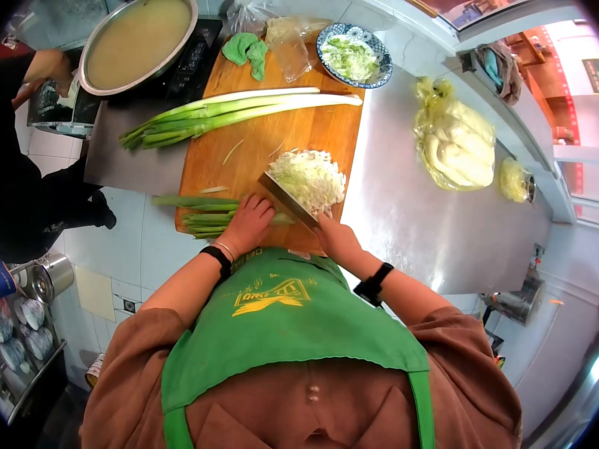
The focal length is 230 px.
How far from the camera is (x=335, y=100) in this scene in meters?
0.531

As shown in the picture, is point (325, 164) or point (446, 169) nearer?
point (325, 164)

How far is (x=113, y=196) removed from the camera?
43.28 inches

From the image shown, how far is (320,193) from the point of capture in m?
0.579

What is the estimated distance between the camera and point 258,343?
0.508ft

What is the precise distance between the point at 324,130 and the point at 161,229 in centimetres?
116.4

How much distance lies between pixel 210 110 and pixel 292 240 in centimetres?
39.7

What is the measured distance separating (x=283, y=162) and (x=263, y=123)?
11.6 centimetres

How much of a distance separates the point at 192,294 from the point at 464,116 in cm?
90.5

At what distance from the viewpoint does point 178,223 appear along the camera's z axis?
1.732ft

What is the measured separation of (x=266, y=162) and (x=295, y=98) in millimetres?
184

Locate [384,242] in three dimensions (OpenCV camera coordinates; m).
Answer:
(0.279, 0.058, 0.723)

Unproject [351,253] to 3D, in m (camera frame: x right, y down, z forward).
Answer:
(0.103, 0.058, 0.452)

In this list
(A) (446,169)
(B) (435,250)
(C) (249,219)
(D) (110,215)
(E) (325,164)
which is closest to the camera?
(C) (249,219)

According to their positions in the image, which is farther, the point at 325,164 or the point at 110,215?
the point at 110,215

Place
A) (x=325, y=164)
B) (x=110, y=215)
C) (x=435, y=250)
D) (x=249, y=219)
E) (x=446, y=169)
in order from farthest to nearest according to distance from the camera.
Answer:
(x=110, y=215) → (x=435, y=250) → (x=446, y=169) → (x=325, y=164) → (x=249, y=219)

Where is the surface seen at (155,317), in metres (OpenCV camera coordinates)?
(-0.193, 0.125, 0.248)

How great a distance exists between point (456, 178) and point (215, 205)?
79.5 cm

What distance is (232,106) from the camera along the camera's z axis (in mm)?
491

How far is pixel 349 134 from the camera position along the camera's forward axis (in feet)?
1.929

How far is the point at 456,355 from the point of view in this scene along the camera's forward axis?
8.41 inches

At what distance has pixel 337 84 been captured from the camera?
0.550m
